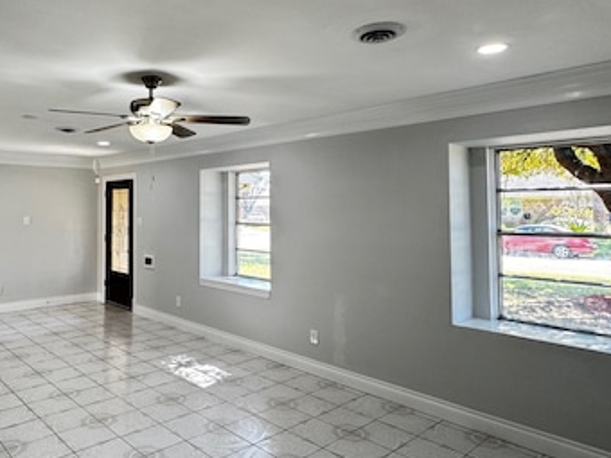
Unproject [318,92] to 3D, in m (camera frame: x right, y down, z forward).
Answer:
(0.07, -1.02, 3.51)

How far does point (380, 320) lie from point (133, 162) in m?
4.40

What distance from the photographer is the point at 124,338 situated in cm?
562

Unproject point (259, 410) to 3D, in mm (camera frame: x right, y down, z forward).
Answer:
(-404, 1407, 3852)

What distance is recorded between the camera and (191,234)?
6.00 m

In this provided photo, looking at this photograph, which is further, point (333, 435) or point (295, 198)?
point (295, 198)

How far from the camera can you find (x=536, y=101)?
11.4ft

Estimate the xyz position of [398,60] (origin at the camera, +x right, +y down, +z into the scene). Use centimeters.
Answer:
(51, -100, 284)

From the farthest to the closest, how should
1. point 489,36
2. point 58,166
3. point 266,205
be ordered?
point 58,166 > point 266,205 > point 489,36

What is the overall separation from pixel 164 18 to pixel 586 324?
3.41 metres

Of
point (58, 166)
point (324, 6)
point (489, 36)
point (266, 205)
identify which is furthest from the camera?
point (58, 166)

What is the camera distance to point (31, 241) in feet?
22.3

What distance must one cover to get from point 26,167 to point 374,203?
5.51 meters

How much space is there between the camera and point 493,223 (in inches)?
159

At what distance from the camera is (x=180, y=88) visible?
3215 millimetres

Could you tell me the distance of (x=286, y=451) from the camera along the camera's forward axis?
10.7ft

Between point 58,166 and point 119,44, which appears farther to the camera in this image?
point 58,166

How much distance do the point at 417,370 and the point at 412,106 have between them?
2.10 m

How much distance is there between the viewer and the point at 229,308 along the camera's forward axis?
5.57 m

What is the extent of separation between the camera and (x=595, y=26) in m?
2.48

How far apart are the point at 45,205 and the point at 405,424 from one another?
6017mm

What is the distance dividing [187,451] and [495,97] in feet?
10.5

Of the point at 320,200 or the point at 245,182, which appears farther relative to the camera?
the point at 245,182
